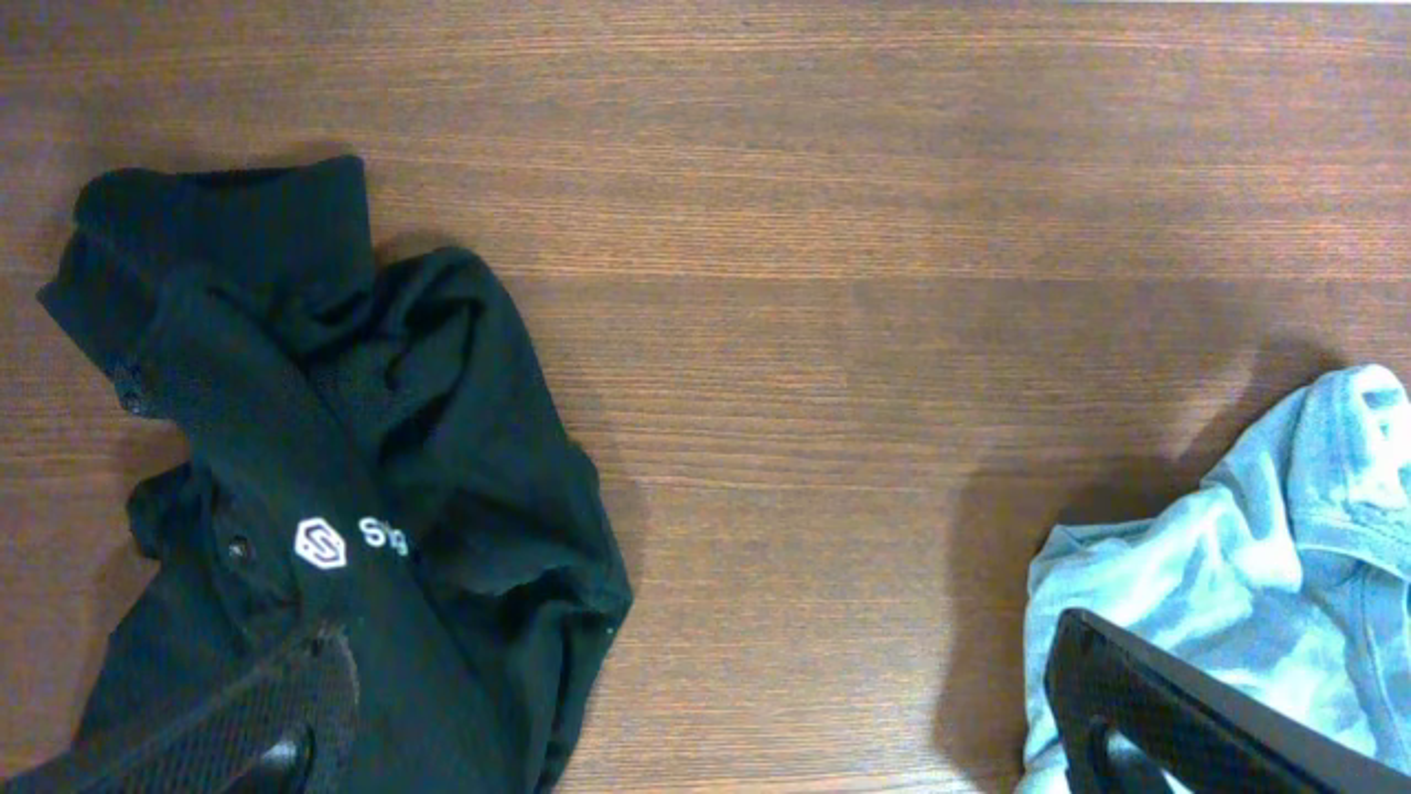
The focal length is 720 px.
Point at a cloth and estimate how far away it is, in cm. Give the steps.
Pixel: (380, 503)
Opposite edges: (131, 496), (586, 459)
Size in pixels = √((586 - 131)² + (496 - 459)²) = 457 px
True size ≈ 20.1 cm
Distance = focal length × true size / size in pixels = 720 × 20.1 / 457 = 31.7 cm
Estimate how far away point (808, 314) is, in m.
0.356
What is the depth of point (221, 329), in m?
0.272
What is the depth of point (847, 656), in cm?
34.4
